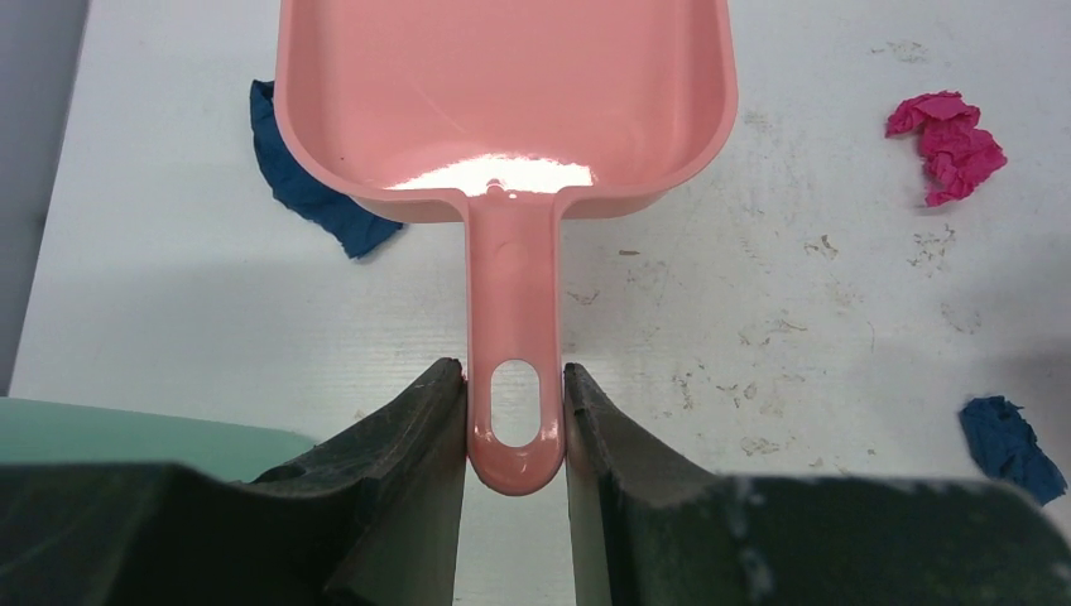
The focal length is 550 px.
The dark blue scrap seen at column 1009, row 457 measures four centimetres across.
The real-world distance between the dark blue scrap seen at column 1009, row 457 and the pink dustpan seen at column 507, row 116 is approximately thirty-four centimetres.
Ranking the pink dustpan seen at column 507, row 116 and the dark blue scrap seen at column 1009, row 457 by depth, the farther comes out as the dark blue scrap.
